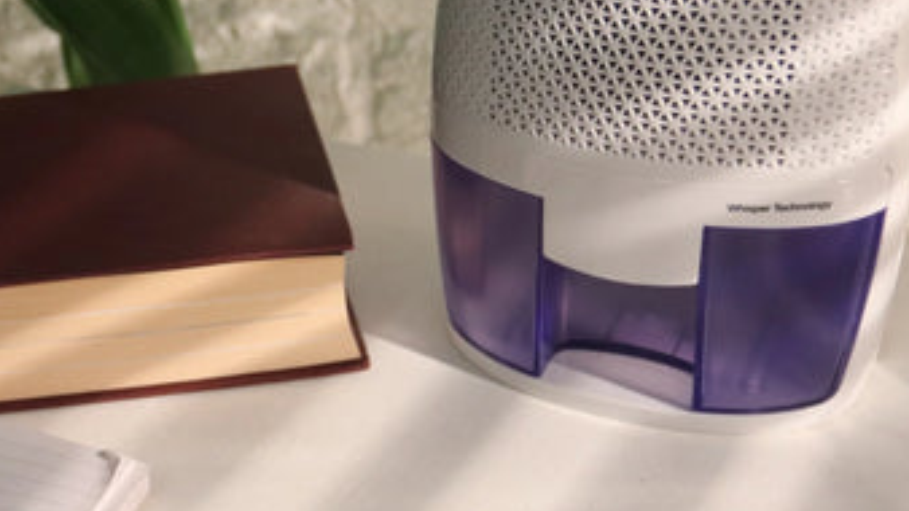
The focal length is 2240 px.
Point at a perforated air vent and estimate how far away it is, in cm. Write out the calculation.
Position in the image: (668, 47)
Endpoints: (442, 20), (894, 73)
Span in pixels = √((894 − 442)² + (73 − 20)²) = 455 px
True span ≈ 14.5 cm
Depth = focal length × true span / span in pixels = 2240 × 14.5 / 455 = 71.4 cm
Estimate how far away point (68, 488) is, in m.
0.74
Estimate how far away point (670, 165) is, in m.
0.73
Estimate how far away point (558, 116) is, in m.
0.74
